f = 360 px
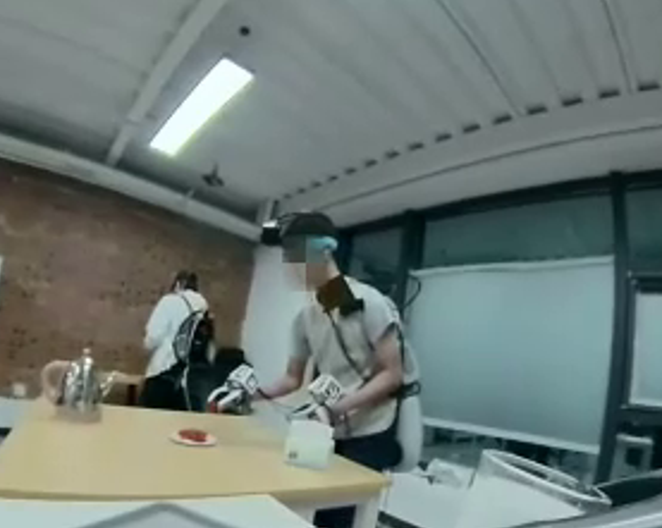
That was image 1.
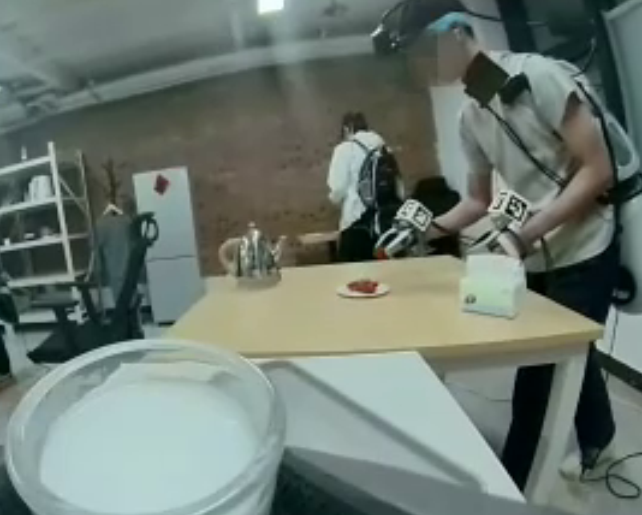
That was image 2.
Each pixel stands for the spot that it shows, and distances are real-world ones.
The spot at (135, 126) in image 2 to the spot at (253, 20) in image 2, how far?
162cm
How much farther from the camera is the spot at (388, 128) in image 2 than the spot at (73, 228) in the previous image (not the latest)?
80cm
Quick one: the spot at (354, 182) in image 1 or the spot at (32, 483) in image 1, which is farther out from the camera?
the spot at (354, 182) in image 1
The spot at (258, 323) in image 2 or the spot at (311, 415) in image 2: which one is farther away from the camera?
the spot at (258, 323) in image 2
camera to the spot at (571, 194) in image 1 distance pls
234cm
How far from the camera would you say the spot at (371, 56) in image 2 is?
373cm
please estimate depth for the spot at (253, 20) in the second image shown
317cm
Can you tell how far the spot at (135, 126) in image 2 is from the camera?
340cm
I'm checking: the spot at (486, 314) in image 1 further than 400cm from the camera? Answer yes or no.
no
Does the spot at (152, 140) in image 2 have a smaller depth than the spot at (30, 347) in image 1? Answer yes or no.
no
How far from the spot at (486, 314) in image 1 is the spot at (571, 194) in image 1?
105cm
